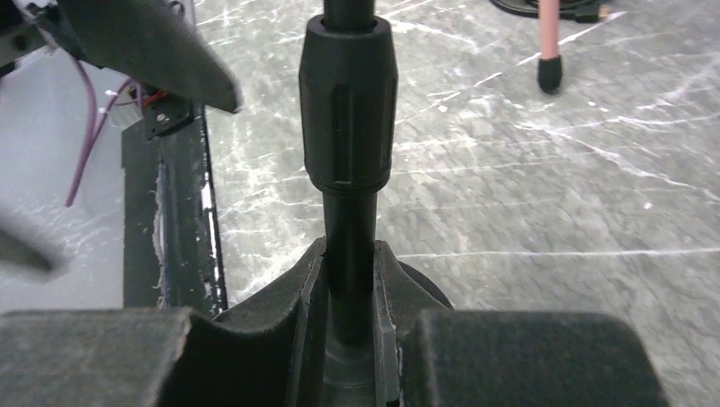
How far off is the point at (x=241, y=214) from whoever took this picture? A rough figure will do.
About 15 inches.

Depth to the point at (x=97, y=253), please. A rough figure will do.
About 17 inches.

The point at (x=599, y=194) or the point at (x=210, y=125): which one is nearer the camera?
The point at (x=599, y=194).

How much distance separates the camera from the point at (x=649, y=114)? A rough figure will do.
About 11 inches.

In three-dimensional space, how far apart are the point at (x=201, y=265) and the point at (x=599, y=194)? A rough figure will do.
About 14 inches.

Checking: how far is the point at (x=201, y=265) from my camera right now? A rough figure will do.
About 15 inches.

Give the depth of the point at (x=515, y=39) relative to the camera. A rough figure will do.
About 14 inches.

